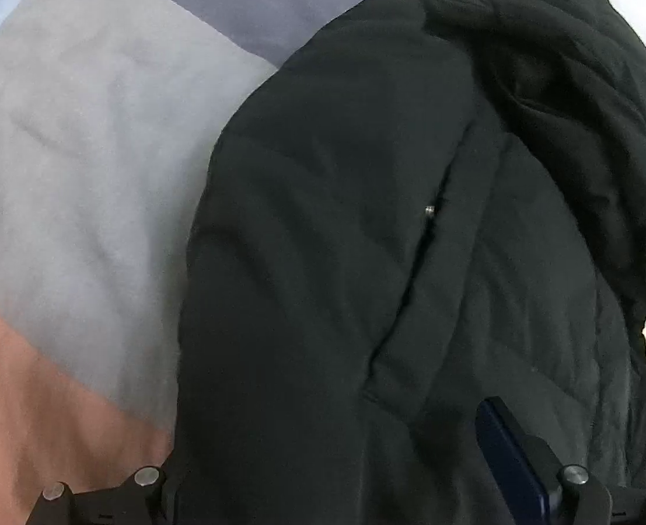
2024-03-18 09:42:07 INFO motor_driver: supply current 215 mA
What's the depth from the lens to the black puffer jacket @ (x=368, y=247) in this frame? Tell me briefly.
Roughly 11.5 centimeters from the viewpoint.
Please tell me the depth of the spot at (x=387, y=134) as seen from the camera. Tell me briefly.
The camera is 12.0 centimeters from the spot at (x=387, y=134).
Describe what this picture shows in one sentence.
A black padded jacket lies on fabric with grey and orange areas, with parts of a dark gripper visible along the bottom edge.
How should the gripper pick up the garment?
Pinch a fold of fabric gently.
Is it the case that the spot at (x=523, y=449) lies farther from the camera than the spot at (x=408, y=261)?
No
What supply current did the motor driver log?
The motor driver logged a supply current of 215 mA.
